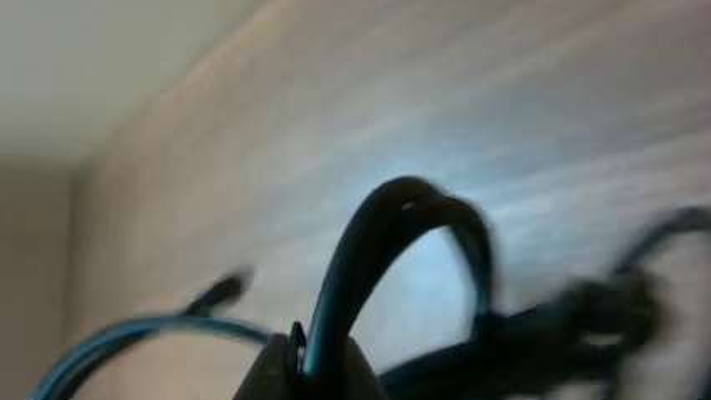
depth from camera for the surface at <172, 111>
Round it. The depth is 64 centimetres.
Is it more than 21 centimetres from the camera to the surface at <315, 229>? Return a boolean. true
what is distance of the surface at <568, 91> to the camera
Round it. Roughly 28 centimetres from the viewpoint.
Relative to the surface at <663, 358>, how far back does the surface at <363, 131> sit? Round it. The surface at <363, 131> sits 15 centimetres further back.
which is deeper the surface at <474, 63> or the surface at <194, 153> The surface at <194, 153>.
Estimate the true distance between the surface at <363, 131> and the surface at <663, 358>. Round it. It comes to 22 centimetres.
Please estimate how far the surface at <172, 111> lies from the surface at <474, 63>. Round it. Around 44 centimetres.
